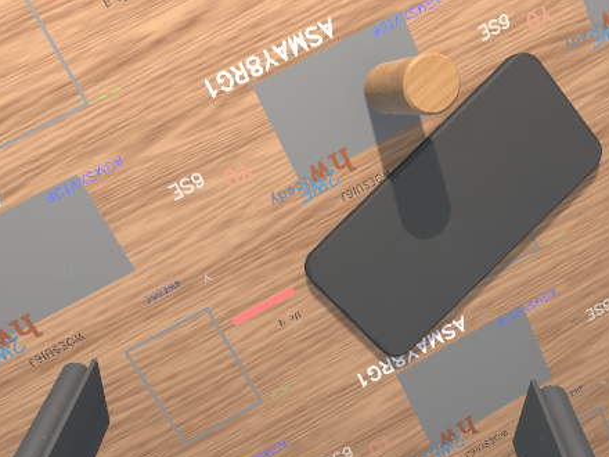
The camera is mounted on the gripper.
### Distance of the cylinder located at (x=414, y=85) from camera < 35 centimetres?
Yes.

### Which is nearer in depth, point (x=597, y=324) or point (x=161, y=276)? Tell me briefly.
Point (x=161, y=276), it seems.

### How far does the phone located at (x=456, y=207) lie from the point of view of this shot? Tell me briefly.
29.9 centimetres from the camera.

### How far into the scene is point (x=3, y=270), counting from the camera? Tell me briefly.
Around 27.2 centimetres.

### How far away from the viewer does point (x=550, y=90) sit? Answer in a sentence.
The camera is 29.6 centimetres from point (x=550, y=90).

